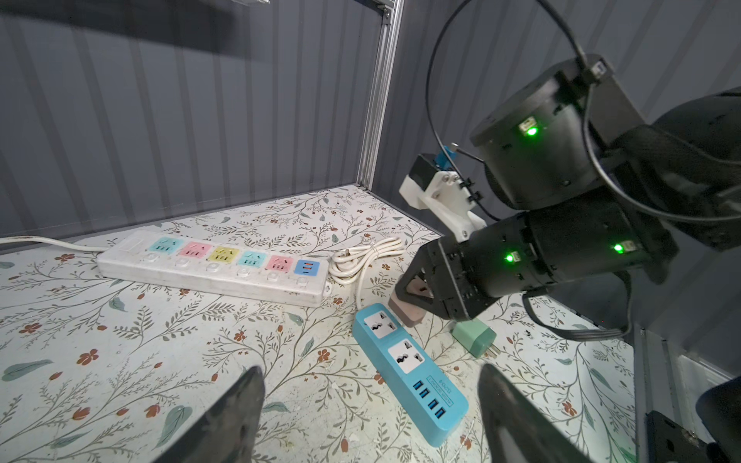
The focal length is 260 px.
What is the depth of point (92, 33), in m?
0.359
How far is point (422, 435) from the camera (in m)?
0.270
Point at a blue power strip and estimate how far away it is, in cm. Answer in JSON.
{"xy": [436, 406], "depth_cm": 26.7}
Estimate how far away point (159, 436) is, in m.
0.231
